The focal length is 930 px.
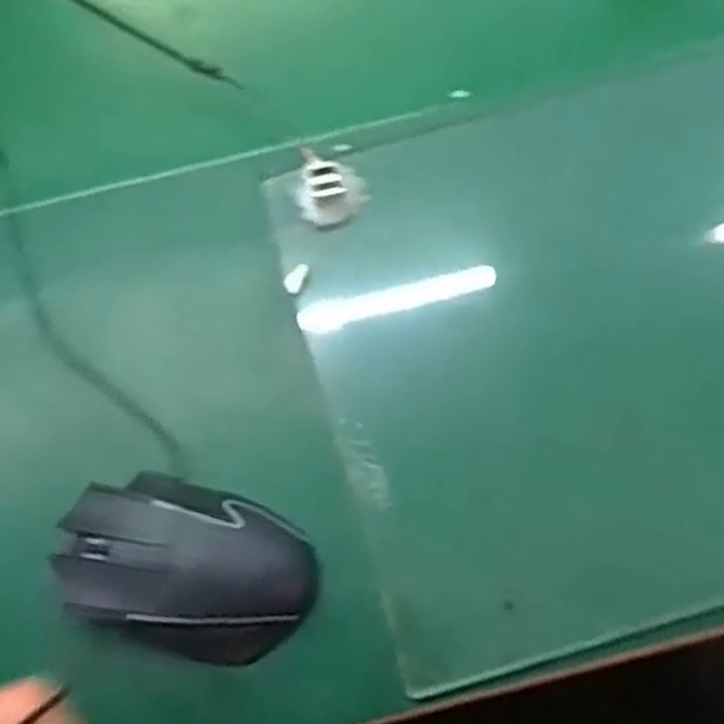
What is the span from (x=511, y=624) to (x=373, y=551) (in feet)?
0.240

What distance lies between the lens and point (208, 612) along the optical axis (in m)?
0.413

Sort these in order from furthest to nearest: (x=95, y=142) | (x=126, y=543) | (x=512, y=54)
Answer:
(x=512, y=54), (x=95, y=142), (x=126, y=543)

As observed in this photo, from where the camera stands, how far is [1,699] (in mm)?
291

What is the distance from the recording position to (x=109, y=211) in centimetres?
49.8

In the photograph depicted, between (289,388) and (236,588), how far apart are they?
0.109 meters

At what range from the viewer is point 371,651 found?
43.7 cm

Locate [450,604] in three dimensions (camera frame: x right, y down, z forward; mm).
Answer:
(42, 115, 441)

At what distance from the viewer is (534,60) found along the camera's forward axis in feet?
2.260

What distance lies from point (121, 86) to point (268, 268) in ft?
0.709

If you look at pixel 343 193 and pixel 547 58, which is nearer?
pixel 343 193

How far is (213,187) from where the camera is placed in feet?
1.615

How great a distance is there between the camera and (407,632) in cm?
43.6

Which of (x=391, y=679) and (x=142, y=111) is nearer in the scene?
(x=391, y=679)

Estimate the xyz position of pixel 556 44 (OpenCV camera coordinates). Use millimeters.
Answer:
(143, -234, 689)

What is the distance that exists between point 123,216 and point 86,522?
0.541ft

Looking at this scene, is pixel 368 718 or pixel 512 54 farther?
pixel 512 54

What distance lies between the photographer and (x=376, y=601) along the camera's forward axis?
0.440 meters

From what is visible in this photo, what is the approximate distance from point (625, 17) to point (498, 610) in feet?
1.337

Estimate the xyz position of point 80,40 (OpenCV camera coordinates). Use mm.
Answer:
(-177, -201, 587)

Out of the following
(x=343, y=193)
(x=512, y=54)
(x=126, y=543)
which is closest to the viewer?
(x=126, y=543)

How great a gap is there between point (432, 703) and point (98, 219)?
29.9cm

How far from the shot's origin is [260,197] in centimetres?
49.1
